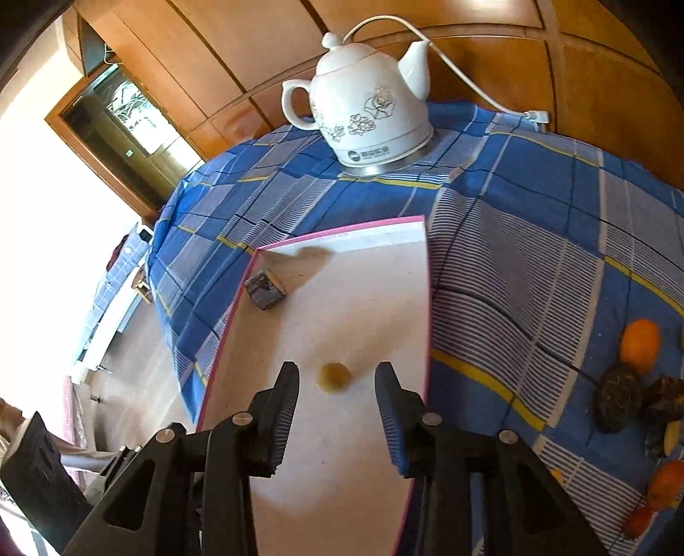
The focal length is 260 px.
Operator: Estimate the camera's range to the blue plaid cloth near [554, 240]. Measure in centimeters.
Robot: 16.6 cm
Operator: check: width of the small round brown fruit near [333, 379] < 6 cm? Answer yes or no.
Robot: Yes
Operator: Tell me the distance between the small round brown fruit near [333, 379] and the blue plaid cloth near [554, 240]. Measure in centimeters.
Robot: 22.1 cm
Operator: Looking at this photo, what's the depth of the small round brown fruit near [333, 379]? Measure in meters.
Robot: 0.182 m
